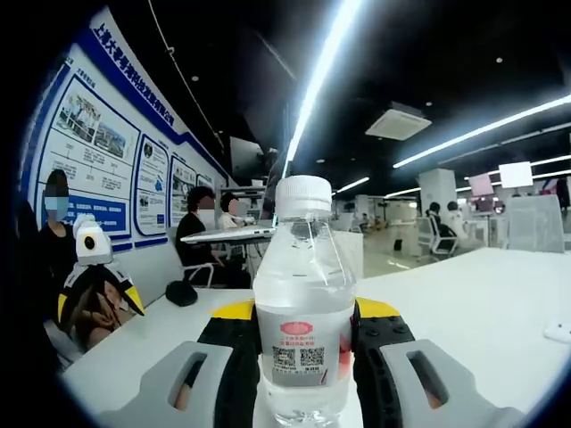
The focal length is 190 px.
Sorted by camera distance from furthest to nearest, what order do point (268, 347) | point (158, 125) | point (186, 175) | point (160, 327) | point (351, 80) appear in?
1. point (186, 175)
2. point (351, 80)
3. point (158, 125)
4. point (160, 327)
5. point (268, 347)

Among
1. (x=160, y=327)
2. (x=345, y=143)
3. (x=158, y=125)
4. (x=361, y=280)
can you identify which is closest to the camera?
(x=160, y=327)

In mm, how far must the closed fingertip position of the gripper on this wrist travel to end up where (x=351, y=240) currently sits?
1747

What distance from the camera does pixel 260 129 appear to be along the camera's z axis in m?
0.792

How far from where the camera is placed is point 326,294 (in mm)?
79

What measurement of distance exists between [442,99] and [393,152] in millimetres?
2188

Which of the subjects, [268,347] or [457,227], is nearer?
[268,347]

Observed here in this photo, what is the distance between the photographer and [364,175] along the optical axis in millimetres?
5047

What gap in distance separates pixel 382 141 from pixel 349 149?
828mm

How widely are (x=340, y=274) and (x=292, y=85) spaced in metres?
0.465

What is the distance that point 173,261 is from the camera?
2060 millimetres

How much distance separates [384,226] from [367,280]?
4640 millimetres

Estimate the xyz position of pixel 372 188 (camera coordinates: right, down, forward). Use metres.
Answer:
(1.871, -0.776, 4.987)

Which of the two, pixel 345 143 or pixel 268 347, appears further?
pixel 345 143

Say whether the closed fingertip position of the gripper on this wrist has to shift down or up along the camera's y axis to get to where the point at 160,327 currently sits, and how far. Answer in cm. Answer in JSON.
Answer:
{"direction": "down", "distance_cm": 12.4}

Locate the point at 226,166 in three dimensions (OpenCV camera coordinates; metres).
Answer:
(-2.189, -1.399, 4.812)

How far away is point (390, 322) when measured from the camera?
7.5 cm

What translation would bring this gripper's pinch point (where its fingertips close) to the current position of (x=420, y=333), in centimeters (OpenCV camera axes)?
(14.7, 10.6, 5.9)

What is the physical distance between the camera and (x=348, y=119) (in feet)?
9.931

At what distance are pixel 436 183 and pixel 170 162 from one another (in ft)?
17.500

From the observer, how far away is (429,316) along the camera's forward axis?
225mm

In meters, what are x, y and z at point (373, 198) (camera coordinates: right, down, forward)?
(1.865, -0.496, 4.923)

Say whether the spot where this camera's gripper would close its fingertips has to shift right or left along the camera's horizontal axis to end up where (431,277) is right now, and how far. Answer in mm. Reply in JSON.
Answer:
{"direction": "right", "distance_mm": 315}

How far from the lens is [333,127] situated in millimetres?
3317

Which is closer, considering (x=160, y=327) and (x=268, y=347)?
(x=268, y=347)

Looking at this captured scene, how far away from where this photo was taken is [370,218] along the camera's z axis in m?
4.843

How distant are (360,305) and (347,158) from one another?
490.0cm
